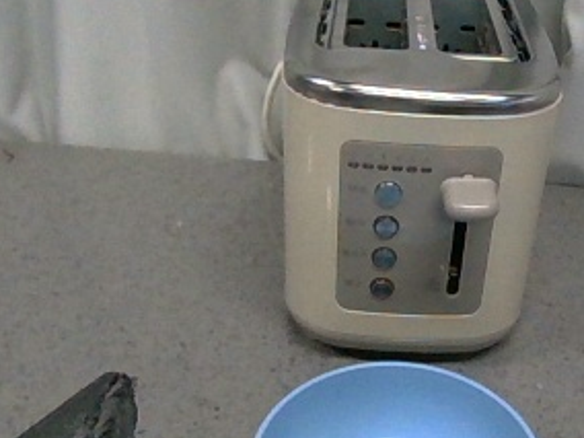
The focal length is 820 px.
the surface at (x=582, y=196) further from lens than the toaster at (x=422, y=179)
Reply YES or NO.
YES

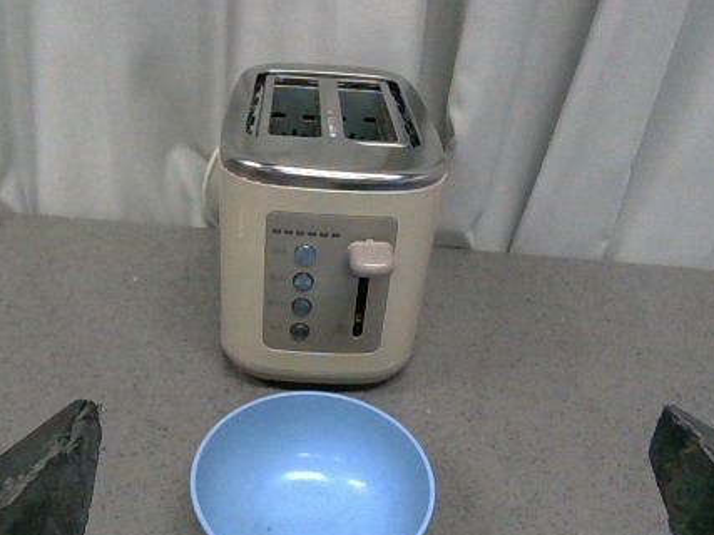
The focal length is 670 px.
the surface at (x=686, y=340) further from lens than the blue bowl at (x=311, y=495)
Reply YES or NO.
YES

